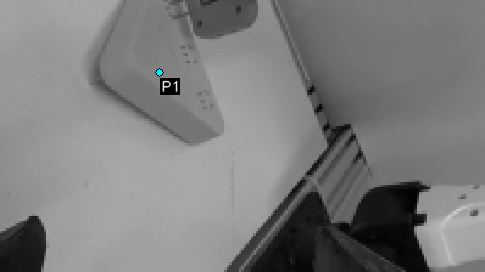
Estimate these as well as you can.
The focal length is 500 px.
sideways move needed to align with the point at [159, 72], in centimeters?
left by 2.6 centimeters
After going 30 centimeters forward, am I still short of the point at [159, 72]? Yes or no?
no
